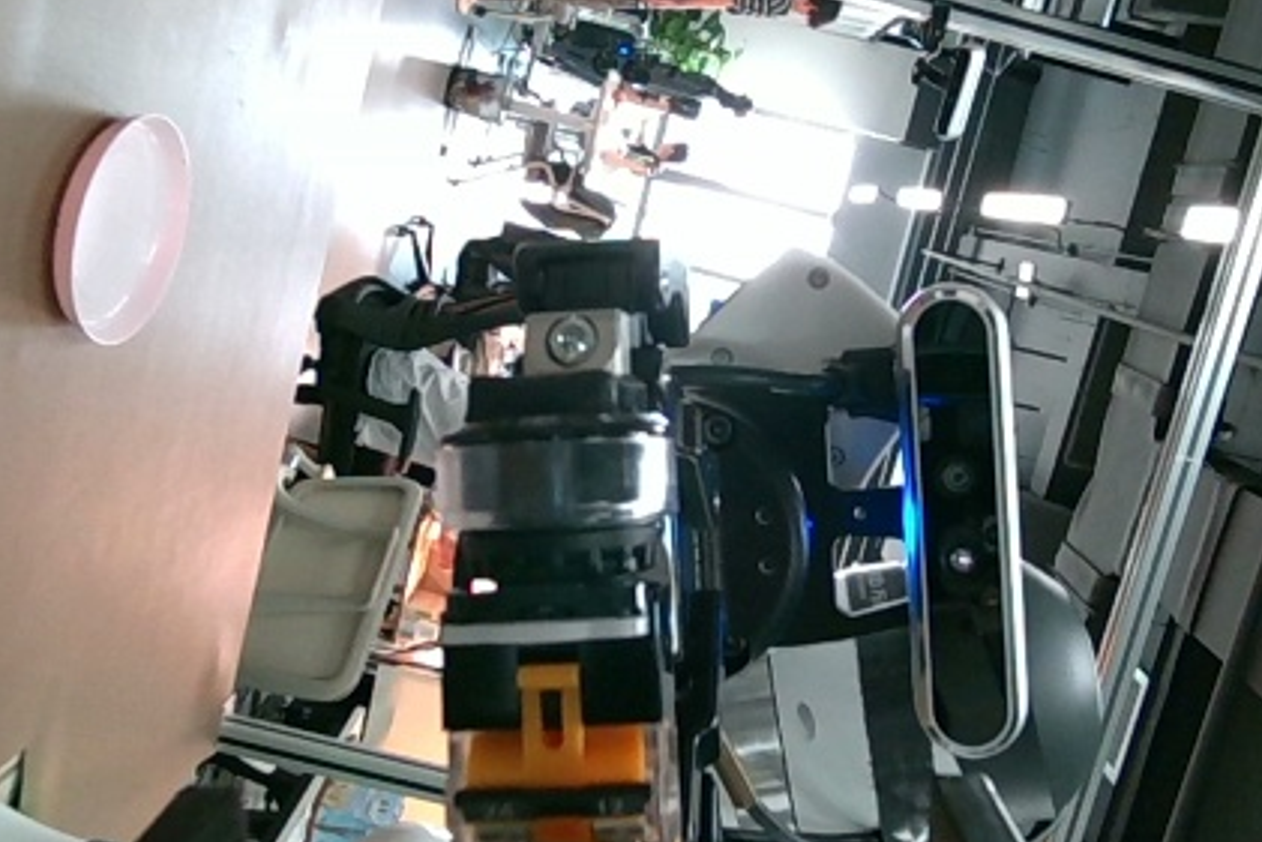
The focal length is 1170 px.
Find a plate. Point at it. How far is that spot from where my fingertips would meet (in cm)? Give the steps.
Where the fingertips would meet: at (595, 799), depth ≈ 16.4 cm
Plate: at (130, 190), depth ≈ 84.3 cm
Ahead = object depth − fingertip depth = 84.3 − 16.4 = 67.9 cm
Right of the fingertips ≈ -38.2 cm
Down from the fingertips ≈ -18.7 cm
Total distance = √(ahead² + right² + down²) = √(67.9² + (-38.2)² + (-18.7)²) = 80.1 cm
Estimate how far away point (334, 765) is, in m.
1.528
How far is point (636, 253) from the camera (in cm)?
23.8
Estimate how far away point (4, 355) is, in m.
0.772
